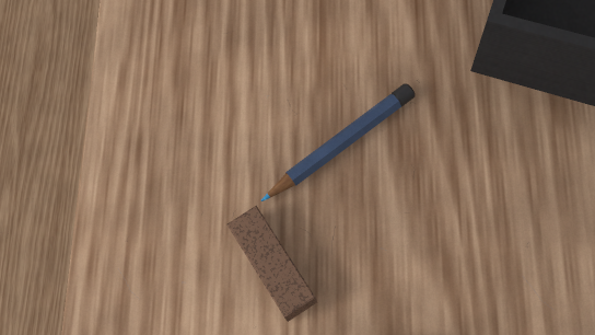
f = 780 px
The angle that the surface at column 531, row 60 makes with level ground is 90 deg.
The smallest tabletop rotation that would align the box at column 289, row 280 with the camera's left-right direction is 57 deg.
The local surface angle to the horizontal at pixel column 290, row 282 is 0 deg.
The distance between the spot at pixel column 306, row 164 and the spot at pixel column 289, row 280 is 7.0 cm.
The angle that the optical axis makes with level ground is 73 deg.
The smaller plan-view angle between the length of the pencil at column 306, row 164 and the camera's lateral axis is 37 deg.
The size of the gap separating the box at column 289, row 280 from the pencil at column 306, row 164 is 0.6 cm.
